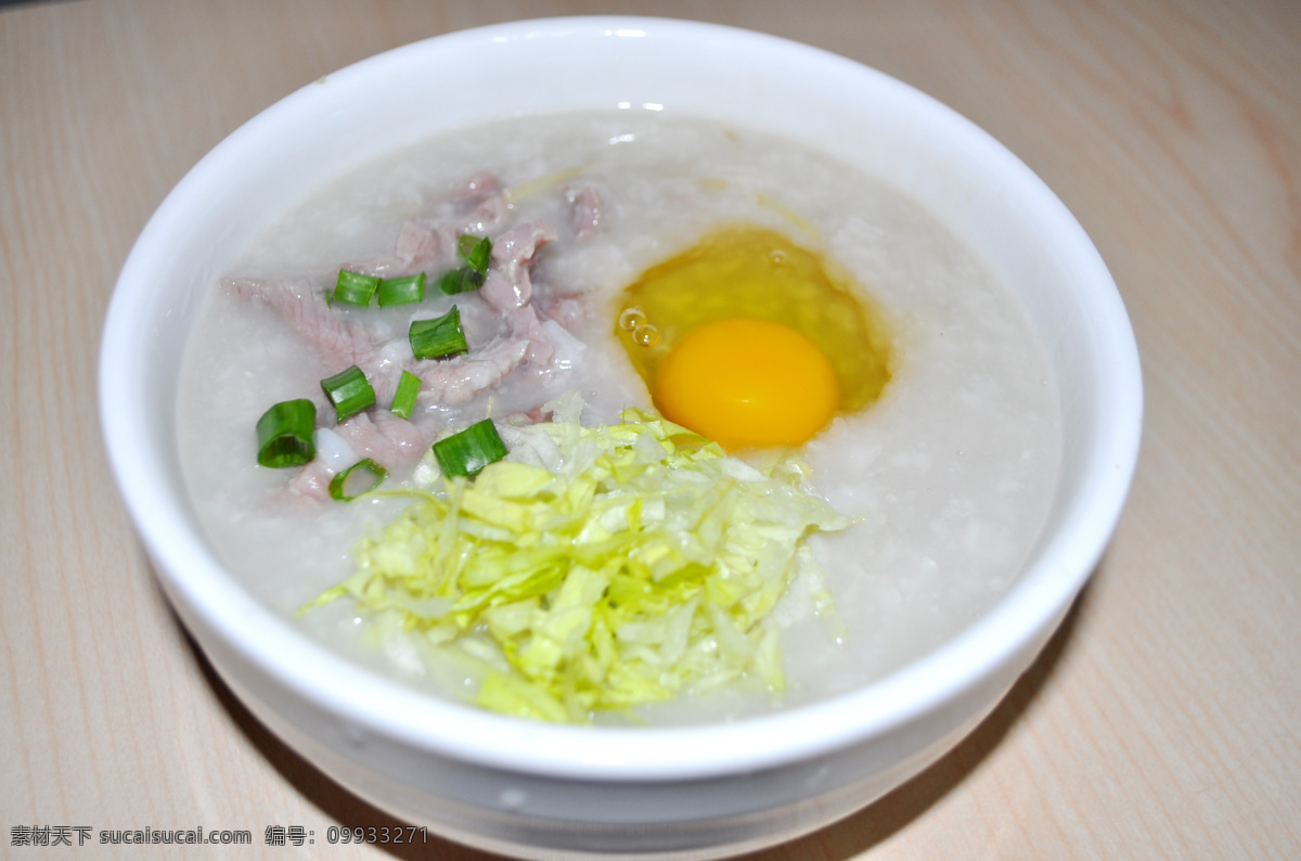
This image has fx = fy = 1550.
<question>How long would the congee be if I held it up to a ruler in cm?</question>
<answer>16.9 cm</answer>
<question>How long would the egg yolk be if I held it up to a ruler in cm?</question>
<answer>3.8 cm</answer>
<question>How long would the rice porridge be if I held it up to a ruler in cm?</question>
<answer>17.2 cm</answer>
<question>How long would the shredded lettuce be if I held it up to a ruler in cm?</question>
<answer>9.2 cm</answer>
